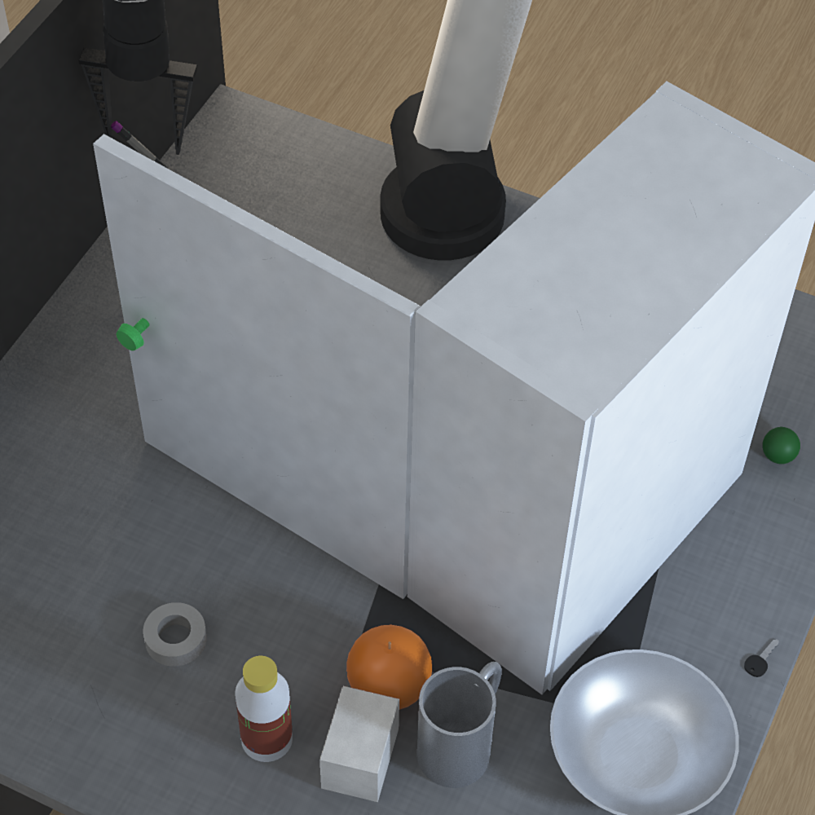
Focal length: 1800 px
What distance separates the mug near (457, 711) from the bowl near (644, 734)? 0.18 m.
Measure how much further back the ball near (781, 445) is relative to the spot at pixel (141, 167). 0.33 m.
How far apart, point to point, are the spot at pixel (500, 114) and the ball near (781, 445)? 1.72 m.
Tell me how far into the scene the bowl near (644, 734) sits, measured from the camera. 1.68 m.
